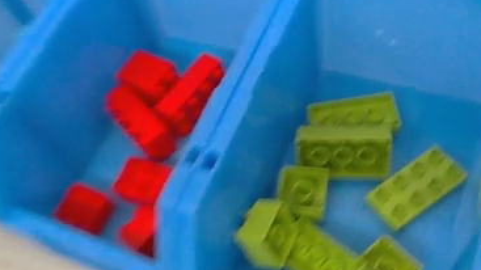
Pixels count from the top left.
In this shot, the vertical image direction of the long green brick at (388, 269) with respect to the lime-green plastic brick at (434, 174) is down.
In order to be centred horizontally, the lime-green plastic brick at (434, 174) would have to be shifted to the left.
